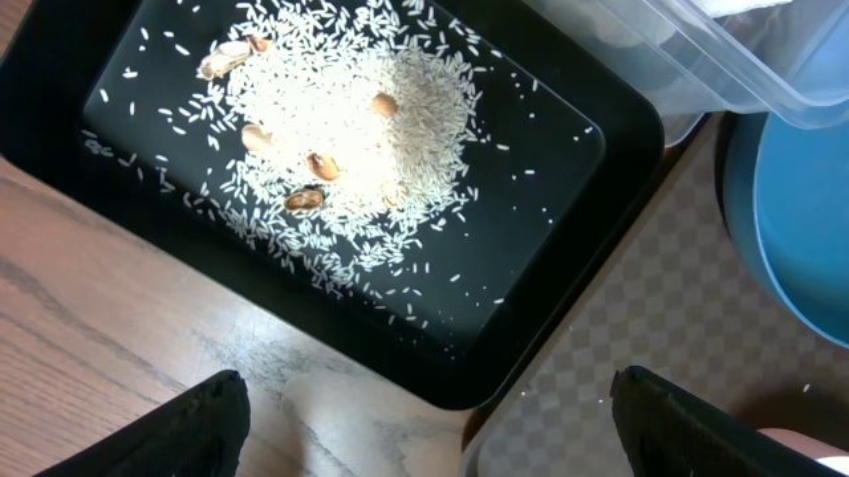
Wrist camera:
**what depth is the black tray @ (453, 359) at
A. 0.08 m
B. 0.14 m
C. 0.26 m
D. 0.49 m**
C. 0.26 m

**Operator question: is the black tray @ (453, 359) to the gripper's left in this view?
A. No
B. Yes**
A. No

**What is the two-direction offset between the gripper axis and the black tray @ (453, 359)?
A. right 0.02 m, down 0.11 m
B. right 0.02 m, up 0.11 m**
A. right 0.02 m, down 0.11 m

